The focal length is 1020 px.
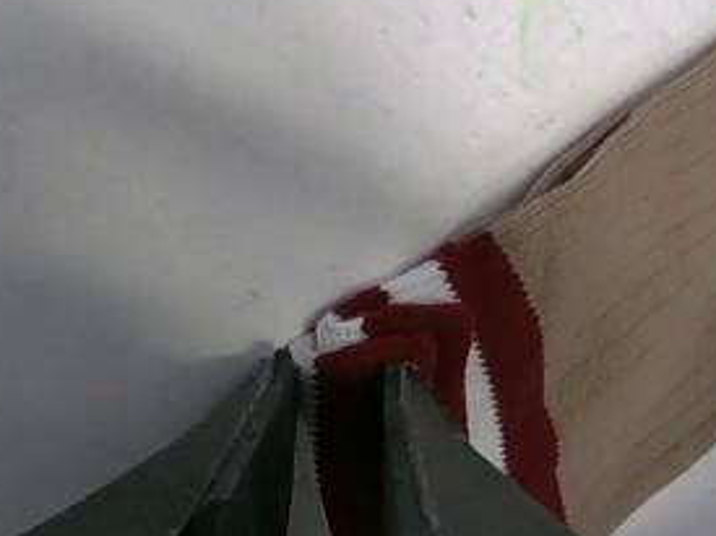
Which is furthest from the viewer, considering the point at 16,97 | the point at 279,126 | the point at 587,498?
the point at 587,498

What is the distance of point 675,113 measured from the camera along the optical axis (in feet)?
0.616

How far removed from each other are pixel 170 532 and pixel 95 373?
0.184 ft

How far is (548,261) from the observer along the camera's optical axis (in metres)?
0.174

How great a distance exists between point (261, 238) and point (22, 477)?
4.6 centimetres

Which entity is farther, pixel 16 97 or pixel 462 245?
pixel 462 245

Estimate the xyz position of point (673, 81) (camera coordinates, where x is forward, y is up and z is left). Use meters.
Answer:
(0.187, 0.034, -0.058)

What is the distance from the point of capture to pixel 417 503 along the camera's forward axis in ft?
0.301

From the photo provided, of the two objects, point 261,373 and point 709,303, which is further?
point 709,303

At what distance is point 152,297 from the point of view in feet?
0.453

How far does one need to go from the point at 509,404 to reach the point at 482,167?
0.040 meters

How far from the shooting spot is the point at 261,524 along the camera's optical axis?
10.8 cm

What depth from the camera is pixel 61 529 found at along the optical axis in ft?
0.278

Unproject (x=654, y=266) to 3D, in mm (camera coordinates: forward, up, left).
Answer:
(192, 0, -56)

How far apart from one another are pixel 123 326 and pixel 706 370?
12.6cm

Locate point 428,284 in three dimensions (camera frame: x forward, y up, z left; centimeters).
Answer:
(16.0, -0.3, -1.1)

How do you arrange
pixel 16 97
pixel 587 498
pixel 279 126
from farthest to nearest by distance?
pixel 587 498
pixel 279 126
pixel 16 97

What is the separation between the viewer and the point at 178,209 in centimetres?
13.7

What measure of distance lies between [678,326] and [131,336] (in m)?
0.112

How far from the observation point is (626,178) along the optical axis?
7.16 inches

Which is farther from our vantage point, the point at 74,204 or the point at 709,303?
the point at 709,303

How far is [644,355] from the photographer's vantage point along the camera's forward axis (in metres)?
0.195
